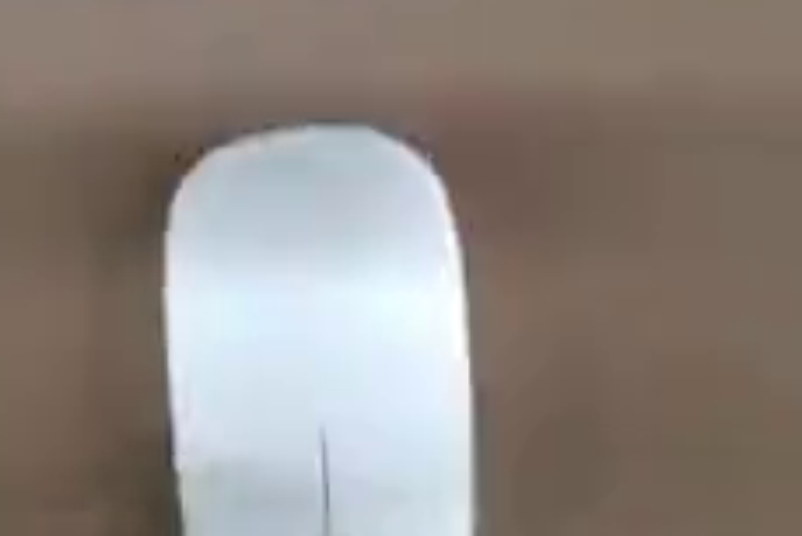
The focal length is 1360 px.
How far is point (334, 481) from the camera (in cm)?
26.4
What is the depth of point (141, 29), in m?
0.263
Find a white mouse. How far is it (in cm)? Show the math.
Pixel: (316, 285)
Edges: (174, 403), (471, 386)
Size in the image = √((471 - 174)² + (403 - 386)²) = 297 px
Real size ≈ 5.7 cm
Distance = focal length × real size / size in the image = 1360 × 5.7 / 297 = 26.1 cm
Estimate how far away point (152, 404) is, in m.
0.277
